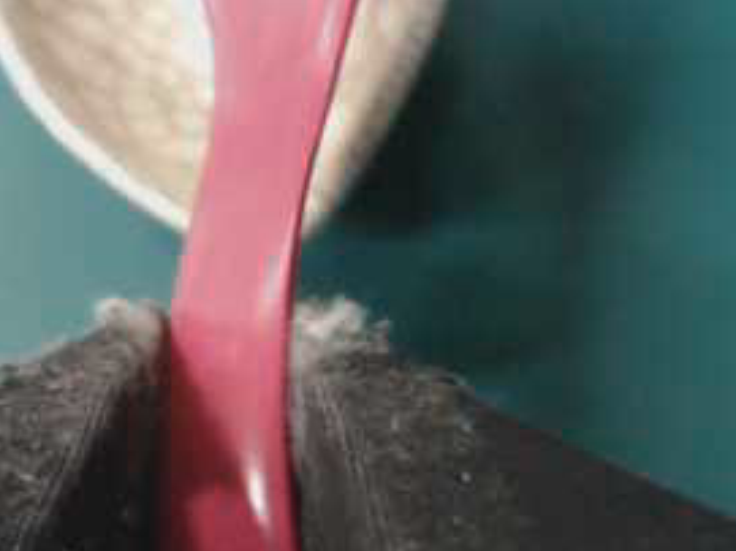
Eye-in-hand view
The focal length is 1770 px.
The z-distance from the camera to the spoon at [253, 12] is 15.5cm.
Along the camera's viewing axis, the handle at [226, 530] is 13.5cm out.
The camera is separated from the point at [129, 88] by 22.8cm.
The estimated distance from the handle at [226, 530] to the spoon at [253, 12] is 4.7cm.
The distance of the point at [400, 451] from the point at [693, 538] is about 2.3cm.
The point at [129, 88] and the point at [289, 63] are 8.1cm apart.
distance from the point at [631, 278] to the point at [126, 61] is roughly 7.1cm
